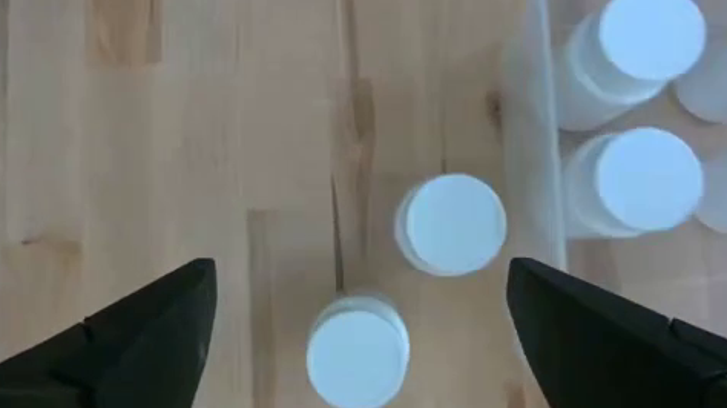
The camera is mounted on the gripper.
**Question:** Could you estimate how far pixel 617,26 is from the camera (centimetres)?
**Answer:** roughly 18.3 cm

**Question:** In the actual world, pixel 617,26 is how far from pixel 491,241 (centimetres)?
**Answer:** roughly 8.9 cm

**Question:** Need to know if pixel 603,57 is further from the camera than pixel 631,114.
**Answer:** no

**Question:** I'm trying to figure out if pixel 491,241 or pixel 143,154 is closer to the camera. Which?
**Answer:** pixel 491,241

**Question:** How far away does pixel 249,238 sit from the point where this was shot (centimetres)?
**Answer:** roughly 25.0 cm

